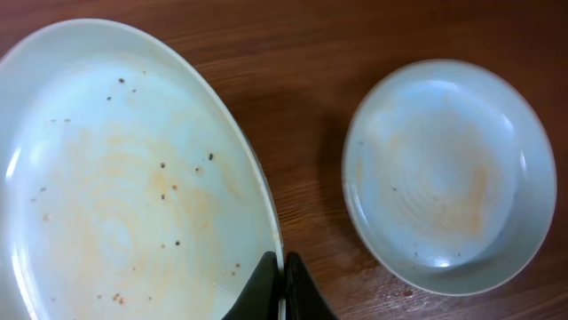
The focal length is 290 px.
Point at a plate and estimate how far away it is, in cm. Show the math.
Pixel: (450, 172)
Endpoints: (449, 60), (449, 294)
Apparent span = 294 - 60 = 234 px
Actual span ~ 19.5 cm
Distance from the camera = focal length * actual span / apparent span = 290 * 19.5 / 234 = 24.2 cm
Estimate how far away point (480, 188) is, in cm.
24.6
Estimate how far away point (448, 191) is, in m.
0.24
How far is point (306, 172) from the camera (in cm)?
23.0
